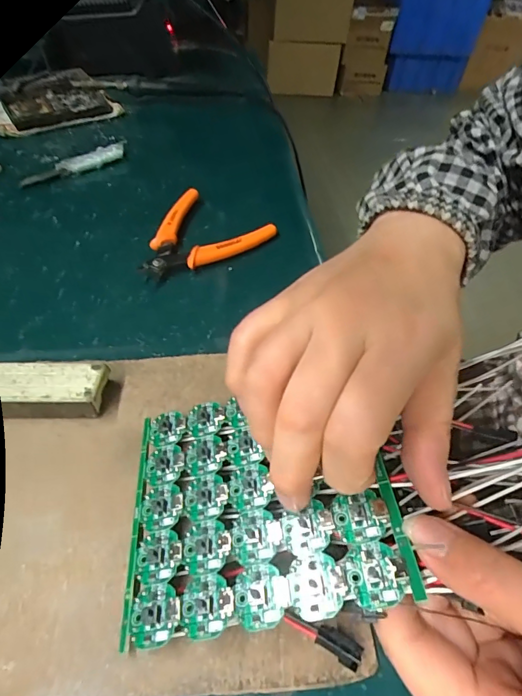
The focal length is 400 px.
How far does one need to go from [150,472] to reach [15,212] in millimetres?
293

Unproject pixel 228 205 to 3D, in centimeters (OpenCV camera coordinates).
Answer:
(-3.1, -13.7, 38.2)

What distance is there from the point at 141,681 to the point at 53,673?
35 millimetres

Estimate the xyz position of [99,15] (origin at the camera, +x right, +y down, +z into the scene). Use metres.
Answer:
(-0.206, -0.423, 0.509)

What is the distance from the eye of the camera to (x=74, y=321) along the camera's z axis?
281mm

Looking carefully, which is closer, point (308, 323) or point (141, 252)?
point (308, 323)

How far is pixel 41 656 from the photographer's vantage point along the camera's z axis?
6.28 inches

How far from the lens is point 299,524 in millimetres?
169

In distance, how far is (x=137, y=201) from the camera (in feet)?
1.252

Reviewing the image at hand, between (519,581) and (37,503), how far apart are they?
21.0 cm

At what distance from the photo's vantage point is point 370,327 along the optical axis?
0.151 meters

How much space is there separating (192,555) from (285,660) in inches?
2.18

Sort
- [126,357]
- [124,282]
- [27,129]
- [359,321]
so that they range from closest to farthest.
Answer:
1. [359,321]
2. [126,357]
3. [124,282]
4. [27,129]

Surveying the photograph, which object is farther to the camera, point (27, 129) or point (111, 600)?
point (27, 129)

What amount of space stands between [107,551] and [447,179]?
0.872 ft

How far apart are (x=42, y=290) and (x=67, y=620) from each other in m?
0.220

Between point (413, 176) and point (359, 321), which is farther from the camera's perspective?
point (413, 176)

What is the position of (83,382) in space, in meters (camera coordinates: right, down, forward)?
(-0.099, 0.019, 0.224)

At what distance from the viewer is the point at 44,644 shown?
0.531ft

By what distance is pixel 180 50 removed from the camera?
0.563 metres

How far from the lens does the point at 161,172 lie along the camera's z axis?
0.419 m

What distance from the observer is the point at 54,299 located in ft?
0.966

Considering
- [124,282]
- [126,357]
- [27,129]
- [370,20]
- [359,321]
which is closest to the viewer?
[359,321]
